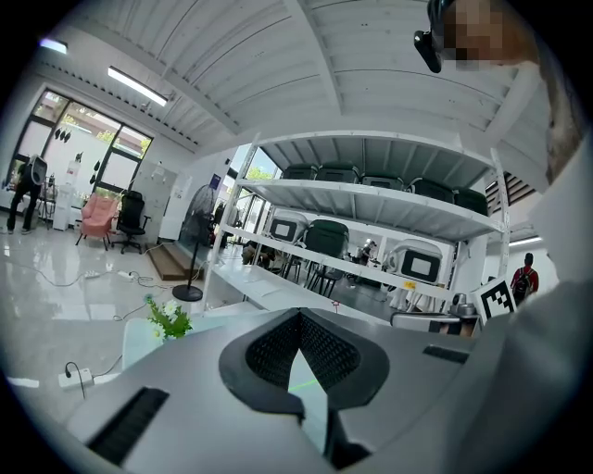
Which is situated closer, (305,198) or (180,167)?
(305,198)

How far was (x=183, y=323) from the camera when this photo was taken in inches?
9.69

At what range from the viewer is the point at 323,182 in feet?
2.61

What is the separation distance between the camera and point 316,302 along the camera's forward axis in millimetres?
1075

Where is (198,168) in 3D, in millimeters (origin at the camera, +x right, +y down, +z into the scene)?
(-2757, -1930, 3236)

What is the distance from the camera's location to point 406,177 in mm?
987

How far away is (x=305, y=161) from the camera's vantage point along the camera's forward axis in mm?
1302

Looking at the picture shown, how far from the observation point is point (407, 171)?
0.92 meters

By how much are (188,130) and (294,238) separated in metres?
3.81

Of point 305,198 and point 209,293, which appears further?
point 209,293

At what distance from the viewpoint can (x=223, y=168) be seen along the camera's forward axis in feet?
12.84

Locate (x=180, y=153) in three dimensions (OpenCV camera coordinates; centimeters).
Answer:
(-302.4, -219.0, 267.6)

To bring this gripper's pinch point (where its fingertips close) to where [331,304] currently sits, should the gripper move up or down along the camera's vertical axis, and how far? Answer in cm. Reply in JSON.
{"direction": "down", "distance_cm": 52.5}

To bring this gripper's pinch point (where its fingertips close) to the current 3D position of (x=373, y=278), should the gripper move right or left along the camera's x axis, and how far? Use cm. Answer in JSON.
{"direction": "right", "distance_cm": 35.8}

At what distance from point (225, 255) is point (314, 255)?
3710mm

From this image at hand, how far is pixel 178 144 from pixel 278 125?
2945 mm

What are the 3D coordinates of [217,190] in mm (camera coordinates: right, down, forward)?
(-2481, -1475, 3907)

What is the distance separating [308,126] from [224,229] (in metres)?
1.67

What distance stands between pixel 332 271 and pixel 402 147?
189.2 cm

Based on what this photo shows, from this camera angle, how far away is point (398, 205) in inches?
28.49

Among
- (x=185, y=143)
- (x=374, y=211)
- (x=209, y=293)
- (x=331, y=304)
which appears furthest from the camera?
(x=185, y=143)

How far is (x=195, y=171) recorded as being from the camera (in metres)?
3.19

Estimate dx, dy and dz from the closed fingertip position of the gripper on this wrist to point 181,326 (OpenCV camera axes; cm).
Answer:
(-27.7, 15.4, 12.7)

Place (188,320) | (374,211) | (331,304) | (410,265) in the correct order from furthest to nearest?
(331,304), (374,211), (410,265), (188,320)

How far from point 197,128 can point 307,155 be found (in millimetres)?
3001

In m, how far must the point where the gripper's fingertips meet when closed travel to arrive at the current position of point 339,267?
0.62

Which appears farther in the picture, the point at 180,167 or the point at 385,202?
the point at 180,167
